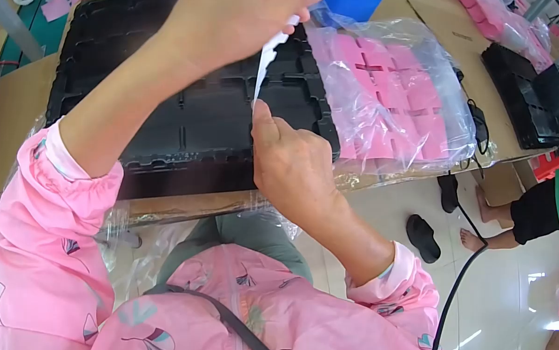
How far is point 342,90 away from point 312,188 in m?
0.27

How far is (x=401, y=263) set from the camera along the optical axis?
0.29 meters

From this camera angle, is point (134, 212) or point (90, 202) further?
point (134, 212)

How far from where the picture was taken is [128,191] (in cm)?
39.2

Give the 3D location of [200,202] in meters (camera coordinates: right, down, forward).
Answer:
(-0.119, 0.041, 0.416)

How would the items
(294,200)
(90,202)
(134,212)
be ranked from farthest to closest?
(134,212)
(294,200)
(90,202)

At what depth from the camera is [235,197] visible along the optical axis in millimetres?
429

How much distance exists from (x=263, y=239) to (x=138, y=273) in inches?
28.70

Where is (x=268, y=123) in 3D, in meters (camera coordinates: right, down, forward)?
(-0.009, -0.044, 0.244)

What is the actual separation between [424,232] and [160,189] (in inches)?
50.30

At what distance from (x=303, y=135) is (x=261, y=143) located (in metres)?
0.04

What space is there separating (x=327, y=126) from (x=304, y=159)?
127 mm

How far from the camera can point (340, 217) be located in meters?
0.25

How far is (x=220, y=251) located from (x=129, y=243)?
753 millimetres

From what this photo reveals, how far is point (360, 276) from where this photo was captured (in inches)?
11.60

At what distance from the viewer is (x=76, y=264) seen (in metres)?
0.18

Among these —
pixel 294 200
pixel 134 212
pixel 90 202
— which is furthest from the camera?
pixel 134 212

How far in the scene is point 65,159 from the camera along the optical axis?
144 mm

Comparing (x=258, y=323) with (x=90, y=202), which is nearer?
(x=90, y=202)

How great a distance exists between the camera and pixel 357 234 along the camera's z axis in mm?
262

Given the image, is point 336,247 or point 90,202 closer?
point 90,202

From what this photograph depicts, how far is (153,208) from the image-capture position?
1.297ft

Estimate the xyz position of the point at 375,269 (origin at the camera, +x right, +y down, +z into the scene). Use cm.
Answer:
(10.6, 9.6, 28.2)
